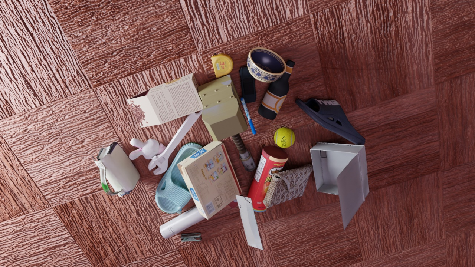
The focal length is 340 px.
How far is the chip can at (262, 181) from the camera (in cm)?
113.4
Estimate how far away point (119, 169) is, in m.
1.00
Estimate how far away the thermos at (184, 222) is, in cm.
120.2
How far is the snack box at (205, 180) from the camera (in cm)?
109.5
